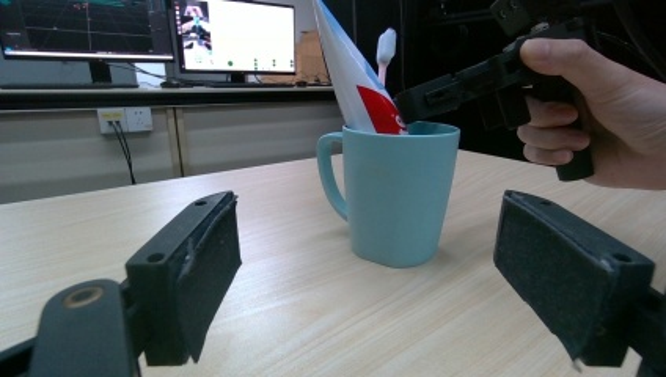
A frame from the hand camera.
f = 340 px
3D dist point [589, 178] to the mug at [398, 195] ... 145 millimetres
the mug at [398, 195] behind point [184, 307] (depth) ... 168 millimetres
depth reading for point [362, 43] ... 1390 millimetres
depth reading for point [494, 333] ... 189 millimetres
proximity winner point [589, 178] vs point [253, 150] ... point [589, 178]
